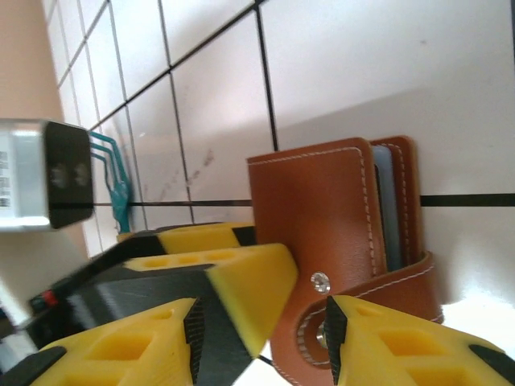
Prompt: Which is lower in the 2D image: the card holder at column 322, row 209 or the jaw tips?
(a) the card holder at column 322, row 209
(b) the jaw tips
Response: b

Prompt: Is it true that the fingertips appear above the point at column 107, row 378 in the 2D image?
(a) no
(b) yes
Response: b

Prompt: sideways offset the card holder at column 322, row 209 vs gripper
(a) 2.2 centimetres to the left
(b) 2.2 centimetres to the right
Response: b

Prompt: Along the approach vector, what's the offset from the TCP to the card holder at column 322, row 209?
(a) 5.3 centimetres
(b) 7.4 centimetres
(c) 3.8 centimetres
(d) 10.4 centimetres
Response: c

